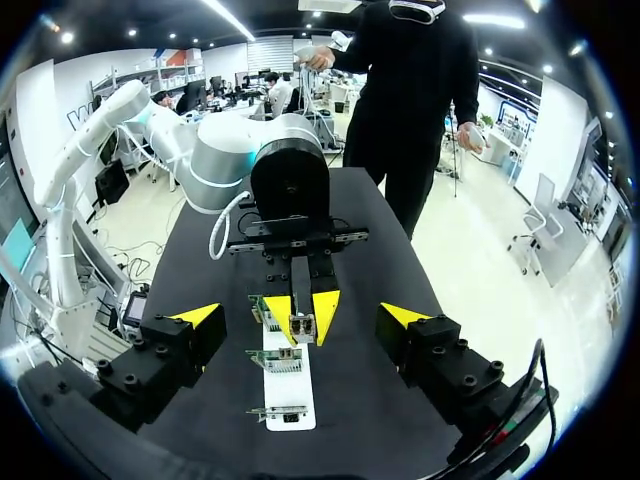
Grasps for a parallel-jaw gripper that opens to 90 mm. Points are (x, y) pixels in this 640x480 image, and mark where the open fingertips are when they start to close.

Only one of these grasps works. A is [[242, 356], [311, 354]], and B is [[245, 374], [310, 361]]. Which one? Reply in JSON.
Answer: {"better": "A", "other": "slips"}

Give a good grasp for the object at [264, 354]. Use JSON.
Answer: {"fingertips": [[247, 348], [305, 363]]}

